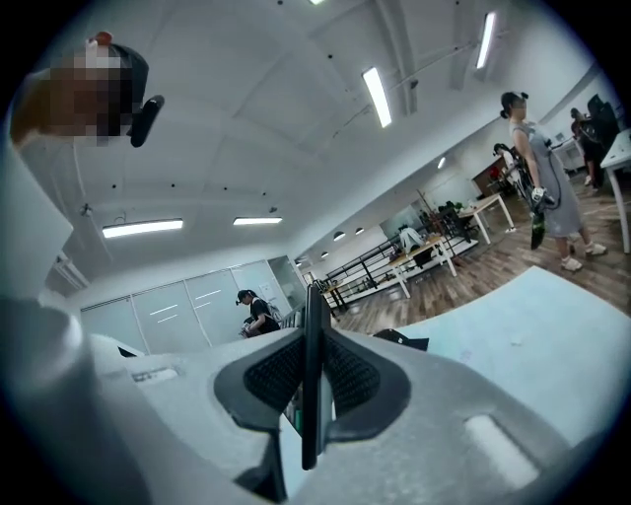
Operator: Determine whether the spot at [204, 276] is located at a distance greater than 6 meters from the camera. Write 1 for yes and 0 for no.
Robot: 0
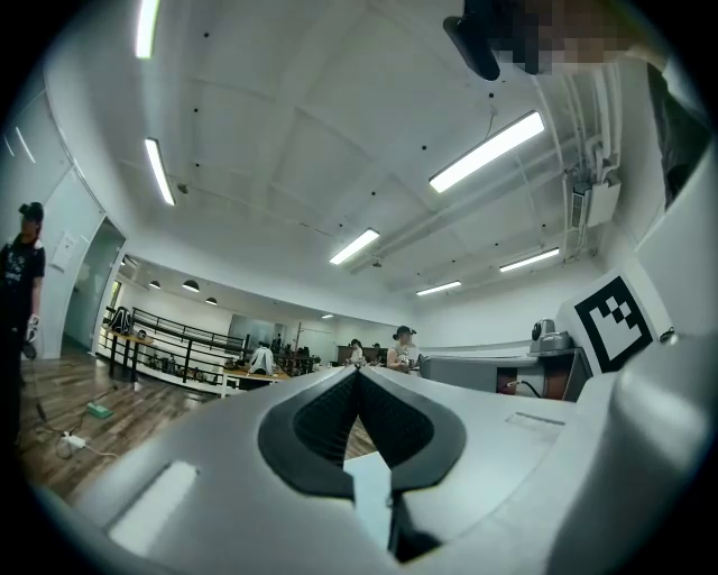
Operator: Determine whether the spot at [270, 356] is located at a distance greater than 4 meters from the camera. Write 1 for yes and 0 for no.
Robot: 0
